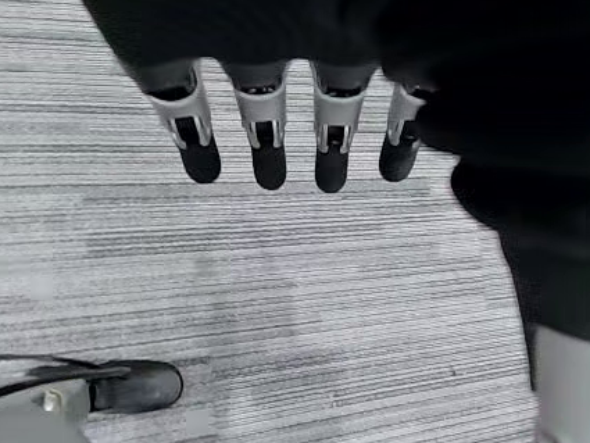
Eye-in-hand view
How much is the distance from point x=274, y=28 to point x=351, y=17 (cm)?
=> Best guess: 1.9 cm.
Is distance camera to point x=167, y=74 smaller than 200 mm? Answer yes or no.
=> Yes
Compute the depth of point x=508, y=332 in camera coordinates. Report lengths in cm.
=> Its depth is about 70.3 cm.
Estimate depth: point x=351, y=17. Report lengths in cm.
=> That's 6.8 cm.
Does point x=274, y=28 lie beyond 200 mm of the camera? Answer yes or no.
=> No
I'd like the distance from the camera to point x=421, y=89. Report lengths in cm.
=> It's roughly 7.3 cm from the lens.
